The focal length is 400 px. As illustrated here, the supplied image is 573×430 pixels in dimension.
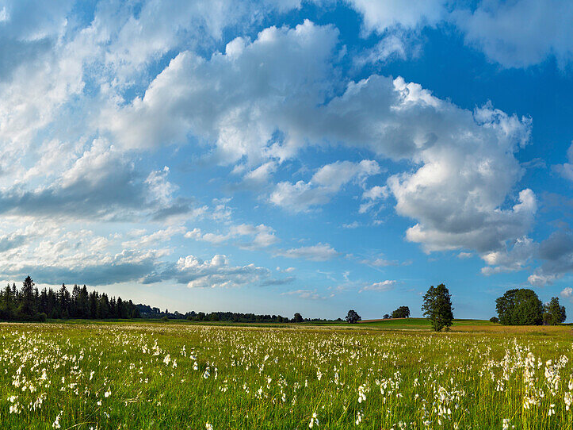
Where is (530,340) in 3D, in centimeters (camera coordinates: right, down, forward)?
(1811, 937, 2735)

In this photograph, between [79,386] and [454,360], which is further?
[454,360]

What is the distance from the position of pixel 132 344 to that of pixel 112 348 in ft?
5.66

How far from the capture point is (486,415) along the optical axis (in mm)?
6196

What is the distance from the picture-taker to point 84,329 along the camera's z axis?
39.1m

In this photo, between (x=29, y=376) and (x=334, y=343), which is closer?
(x=29, y=376)

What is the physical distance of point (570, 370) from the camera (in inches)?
424

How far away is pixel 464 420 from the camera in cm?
607

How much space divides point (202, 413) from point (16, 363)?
8.88 m

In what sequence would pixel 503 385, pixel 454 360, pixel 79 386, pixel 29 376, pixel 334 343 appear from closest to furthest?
pixel 503 385 < pixel 79 386 < pixel 29 376 < pixel 454 360 < pixel 334 343

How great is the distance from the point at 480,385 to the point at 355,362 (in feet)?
17.7

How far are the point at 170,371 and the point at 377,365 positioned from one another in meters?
6.23

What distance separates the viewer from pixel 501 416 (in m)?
6.25

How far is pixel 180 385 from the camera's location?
30.8 feet

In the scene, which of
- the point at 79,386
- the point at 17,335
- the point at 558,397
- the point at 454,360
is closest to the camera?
the point at 558,397

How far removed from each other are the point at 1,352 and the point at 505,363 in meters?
17.1

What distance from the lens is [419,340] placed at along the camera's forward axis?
83.8 ft

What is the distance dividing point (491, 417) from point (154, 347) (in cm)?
1269

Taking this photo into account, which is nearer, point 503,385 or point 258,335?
point 503,385

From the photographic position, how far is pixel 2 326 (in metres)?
45.0

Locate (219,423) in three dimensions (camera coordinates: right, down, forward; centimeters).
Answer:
(-101, 325, 634)

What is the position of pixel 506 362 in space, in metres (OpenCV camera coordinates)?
(5.00, 3.37, 8.43)

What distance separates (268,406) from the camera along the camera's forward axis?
275 inches
